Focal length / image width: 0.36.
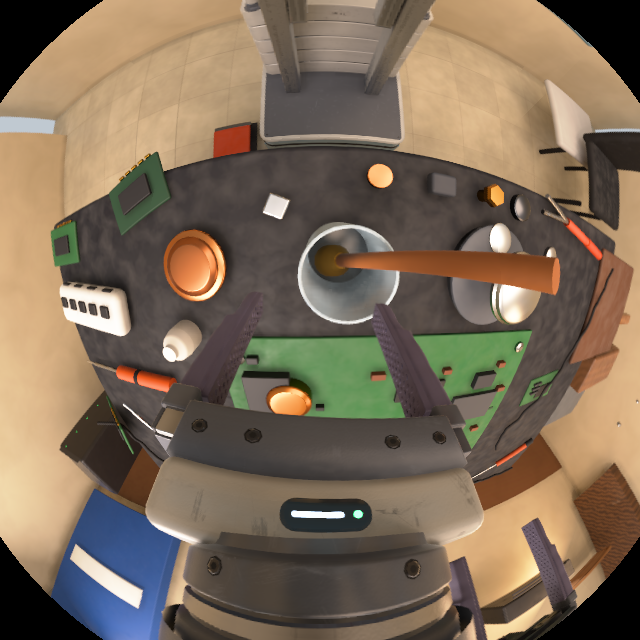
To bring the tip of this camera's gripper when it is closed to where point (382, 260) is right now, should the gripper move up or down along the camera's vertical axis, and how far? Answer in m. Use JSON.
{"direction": "up", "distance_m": 0.039}

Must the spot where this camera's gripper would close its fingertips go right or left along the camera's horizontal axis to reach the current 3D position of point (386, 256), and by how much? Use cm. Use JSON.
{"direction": "right", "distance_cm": 5.3}

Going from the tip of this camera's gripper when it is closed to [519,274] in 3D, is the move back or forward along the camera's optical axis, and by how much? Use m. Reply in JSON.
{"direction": "back", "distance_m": 0.094}

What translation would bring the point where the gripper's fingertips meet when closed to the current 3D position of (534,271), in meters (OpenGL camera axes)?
(0.090, 0.011, 0.102)

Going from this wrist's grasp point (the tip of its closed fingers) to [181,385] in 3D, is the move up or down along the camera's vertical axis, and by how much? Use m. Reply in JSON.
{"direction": "down", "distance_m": 0.033}

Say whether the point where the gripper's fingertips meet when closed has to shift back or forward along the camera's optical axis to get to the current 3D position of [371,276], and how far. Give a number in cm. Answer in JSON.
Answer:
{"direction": "forward", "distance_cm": 12.8}

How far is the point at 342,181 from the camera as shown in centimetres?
29.5

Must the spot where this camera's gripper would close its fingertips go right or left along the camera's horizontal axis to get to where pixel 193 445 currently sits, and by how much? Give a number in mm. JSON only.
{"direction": "left", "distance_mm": 31}

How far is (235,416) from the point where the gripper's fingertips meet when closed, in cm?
11.8

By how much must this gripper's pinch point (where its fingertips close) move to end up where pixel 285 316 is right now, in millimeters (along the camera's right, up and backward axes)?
(-57, -3, -218)

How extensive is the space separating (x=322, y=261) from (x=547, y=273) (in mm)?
242

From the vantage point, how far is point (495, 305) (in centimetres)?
27.4

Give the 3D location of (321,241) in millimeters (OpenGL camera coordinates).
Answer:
(2, 115, -328)

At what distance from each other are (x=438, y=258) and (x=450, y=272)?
1.2 centimetres

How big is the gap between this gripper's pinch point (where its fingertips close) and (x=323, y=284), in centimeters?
16.2

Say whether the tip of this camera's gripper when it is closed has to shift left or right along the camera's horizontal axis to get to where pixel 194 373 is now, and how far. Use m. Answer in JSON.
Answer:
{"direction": "left", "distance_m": 0.049}

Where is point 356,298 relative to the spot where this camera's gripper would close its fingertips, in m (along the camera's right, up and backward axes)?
(0.045, 0.017, -0.112)

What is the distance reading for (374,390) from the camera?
444mm

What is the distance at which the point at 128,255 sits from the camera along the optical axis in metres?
0.329
